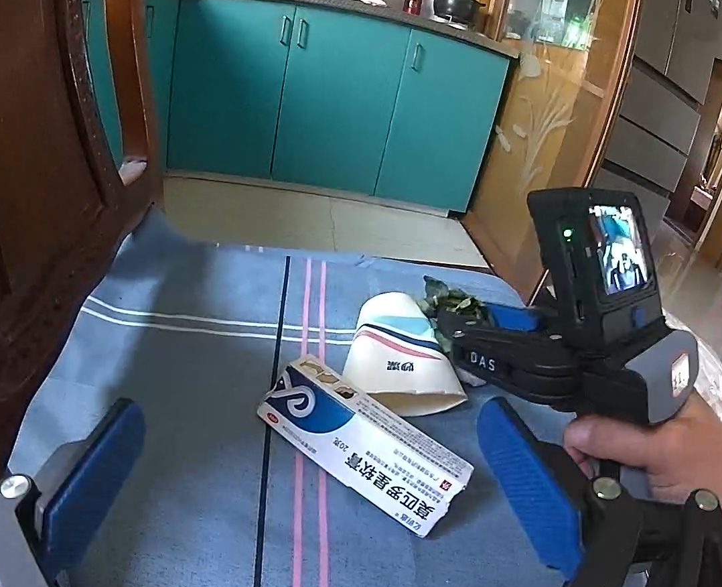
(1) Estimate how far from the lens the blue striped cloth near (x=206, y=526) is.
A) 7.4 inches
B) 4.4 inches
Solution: A) 7.4 inches
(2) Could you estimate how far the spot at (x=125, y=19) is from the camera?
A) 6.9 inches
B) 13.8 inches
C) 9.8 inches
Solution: C) 9.8 inches
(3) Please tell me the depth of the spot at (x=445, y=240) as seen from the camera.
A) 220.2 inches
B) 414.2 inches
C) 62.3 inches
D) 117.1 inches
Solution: C) 62.3 inches
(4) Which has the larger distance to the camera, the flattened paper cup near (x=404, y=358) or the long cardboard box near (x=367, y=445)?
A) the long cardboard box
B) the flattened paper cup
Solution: B) the flattened paper cup
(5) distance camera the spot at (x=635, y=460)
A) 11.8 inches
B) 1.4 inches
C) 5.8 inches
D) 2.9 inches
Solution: C) 5.8 inches
